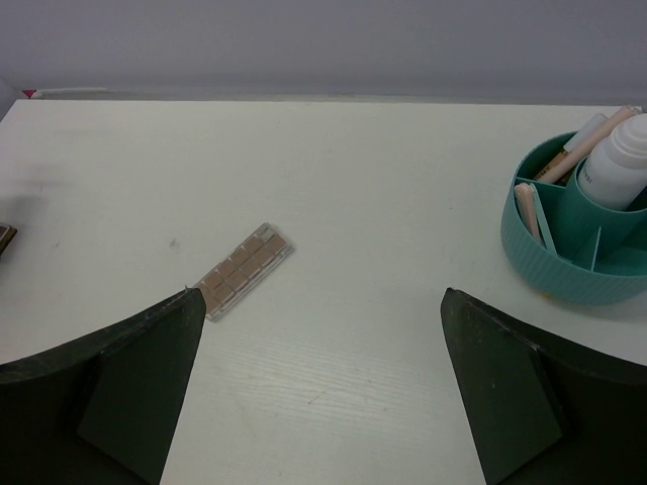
farther one between pixel column 82, row 366 and pixel column 266, row 73 ... pixel column 266, row 73
which nearer pixel column 215, row 341 or pixel column 297, row 130 ... pixel column 215, row 341
pixel column 56, row 325 range from camera ... 19.9 inches
distance between pixel column 297, row 130 and pixel column 266, row 73 ... 4.9 inches
pixel column 526, row 151 distance to camera ... 18.7 inches
Euclidean pixel column 526, row 151–pixel column 82, row 366 ... 20.1 inches
est. distance pixel column 215, row 341 to pixel column 473, row 273 ... 11.5 inches
lens-to-pixel column 473, row 273 distance ... 16.5 inches
